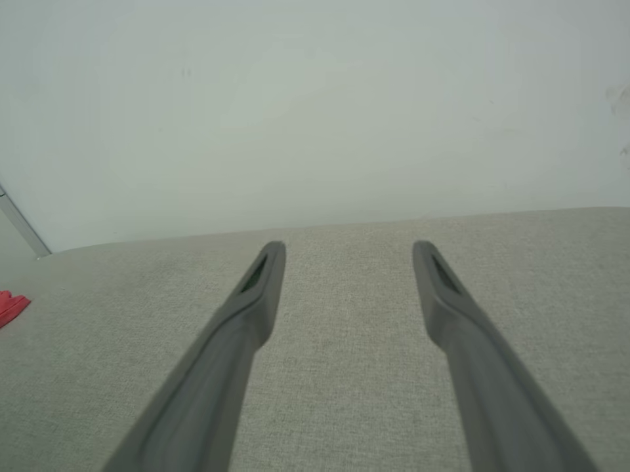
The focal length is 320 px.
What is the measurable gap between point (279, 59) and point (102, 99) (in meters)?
0.384

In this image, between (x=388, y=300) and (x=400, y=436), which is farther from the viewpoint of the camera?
(x=388, y=300)

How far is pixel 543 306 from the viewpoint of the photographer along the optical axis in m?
0.262

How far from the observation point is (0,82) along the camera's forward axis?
0.700m

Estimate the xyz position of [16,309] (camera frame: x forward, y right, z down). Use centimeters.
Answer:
(45.6, -40.9, 10.0)

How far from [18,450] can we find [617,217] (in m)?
0.659

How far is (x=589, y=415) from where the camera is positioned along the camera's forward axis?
0.609ft

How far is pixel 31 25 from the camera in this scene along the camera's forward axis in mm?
616

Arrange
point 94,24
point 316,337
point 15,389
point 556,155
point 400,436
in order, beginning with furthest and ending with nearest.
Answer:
point 94,24 → point 556,155 → point 15,389 → point 316,337 → point 400,436

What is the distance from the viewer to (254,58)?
54.7 cm

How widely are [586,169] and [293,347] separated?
0.571m

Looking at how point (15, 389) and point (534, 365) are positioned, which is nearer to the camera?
point (534, 365)

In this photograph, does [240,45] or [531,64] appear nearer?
[531,64]

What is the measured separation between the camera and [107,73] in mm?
630

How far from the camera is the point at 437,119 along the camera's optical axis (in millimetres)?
523

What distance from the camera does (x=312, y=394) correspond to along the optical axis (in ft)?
0.808

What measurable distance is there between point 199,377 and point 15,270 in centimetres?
113.5

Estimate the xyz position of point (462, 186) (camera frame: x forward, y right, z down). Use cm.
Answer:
(57.1, 27.3, -9.3)

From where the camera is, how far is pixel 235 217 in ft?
2.410

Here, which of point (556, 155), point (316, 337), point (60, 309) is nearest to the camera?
point (316, 337)

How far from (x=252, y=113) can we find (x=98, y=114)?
1.124 ft

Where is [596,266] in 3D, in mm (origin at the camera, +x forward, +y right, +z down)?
(288, 279, 31)

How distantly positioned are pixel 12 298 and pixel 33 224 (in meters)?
0.584
